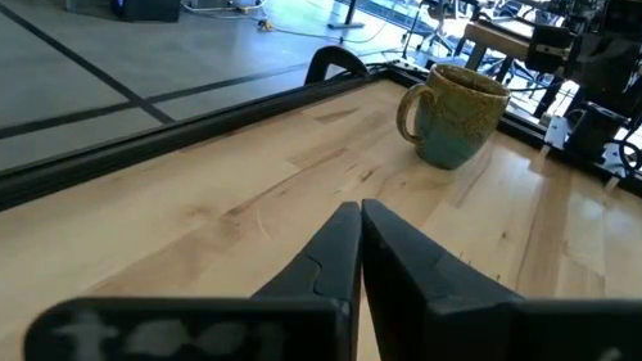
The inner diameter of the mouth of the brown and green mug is 9 cm.
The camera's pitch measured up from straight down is 57°.
